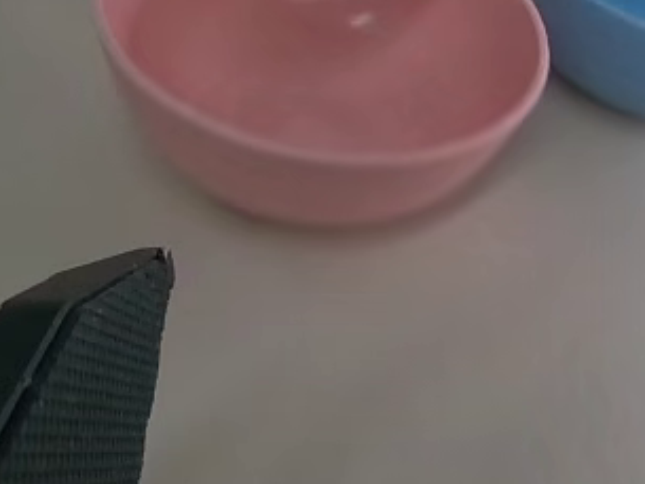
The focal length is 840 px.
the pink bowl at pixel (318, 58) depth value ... 28 centimetres
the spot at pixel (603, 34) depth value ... 26 centimetres
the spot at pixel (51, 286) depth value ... 8 centimetres
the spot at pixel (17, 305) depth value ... 8 centimetres
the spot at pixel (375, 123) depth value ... 27 centimetres
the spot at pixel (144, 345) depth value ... 9 centimetres
